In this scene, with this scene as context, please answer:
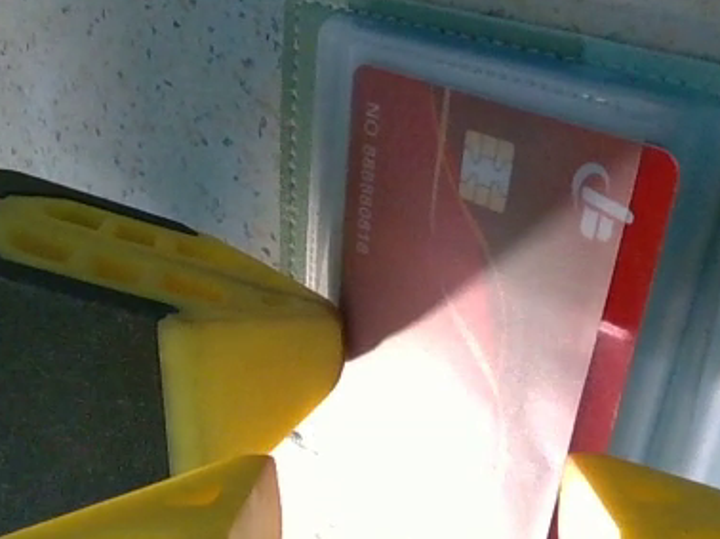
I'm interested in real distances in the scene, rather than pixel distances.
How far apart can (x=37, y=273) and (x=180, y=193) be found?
0.087 m

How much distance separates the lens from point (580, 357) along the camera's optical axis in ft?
0.357

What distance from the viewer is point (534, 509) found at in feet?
0.406

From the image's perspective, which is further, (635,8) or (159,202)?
(159,202)

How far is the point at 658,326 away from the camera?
0.102 meters

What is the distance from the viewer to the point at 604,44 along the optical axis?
0.103m

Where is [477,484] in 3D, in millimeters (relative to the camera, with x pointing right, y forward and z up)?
(20, 131, -37)

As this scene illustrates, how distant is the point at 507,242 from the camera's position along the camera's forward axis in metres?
0.110

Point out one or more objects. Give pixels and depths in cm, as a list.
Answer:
- top sleeve (463, 246): 11.6 cm

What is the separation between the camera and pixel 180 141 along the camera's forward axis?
18.5 cm

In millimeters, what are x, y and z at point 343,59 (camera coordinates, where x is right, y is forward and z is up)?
(-3, 122, 35)

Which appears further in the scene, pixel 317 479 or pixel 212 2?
pixel 317 479

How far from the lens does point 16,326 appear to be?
0.345 ft

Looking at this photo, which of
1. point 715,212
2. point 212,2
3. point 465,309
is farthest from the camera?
point 212,2

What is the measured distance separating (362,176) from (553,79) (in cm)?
3.8

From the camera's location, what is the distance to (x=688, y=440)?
107mm

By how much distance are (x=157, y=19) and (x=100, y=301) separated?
96mm

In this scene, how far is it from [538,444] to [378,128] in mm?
57
